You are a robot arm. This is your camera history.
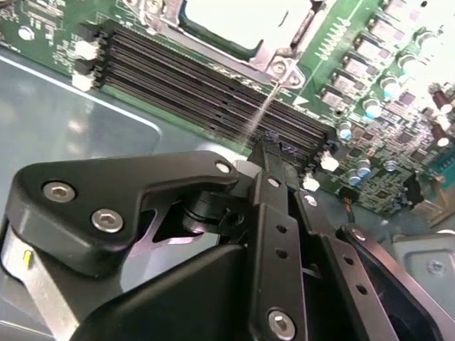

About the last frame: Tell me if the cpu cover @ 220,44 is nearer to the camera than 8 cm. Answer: Nope
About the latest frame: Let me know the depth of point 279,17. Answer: 16.2 cm
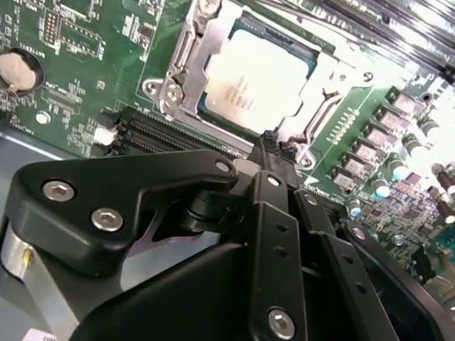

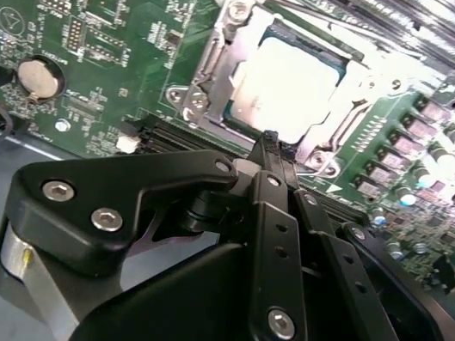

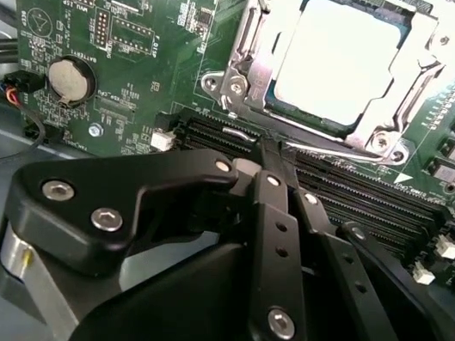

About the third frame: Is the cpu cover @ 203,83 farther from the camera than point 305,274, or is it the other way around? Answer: The cpu cover @ 203,83
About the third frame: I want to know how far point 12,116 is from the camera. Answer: 19.7 cm
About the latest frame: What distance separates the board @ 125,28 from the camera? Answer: 15.7 cm
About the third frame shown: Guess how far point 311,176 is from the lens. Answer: 19.3 cm
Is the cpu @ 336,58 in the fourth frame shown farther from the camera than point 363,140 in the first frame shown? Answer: Nope
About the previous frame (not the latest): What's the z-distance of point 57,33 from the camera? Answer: 17.1 cm
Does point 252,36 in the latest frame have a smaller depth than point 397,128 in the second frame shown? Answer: Yep
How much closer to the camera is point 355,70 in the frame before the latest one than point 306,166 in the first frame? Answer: 5.9 cm
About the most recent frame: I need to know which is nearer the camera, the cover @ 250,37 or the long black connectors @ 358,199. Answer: The cover
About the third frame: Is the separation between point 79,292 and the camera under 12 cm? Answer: Yep
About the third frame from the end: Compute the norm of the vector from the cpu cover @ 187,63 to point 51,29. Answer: 7.0 cm
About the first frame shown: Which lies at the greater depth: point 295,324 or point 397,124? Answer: Point 397,124
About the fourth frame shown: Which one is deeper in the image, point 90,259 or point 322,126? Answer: Point 322,126
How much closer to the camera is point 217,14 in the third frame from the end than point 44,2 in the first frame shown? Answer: 3.2 cm
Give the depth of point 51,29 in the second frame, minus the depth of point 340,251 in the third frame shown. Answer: 8.1 cm
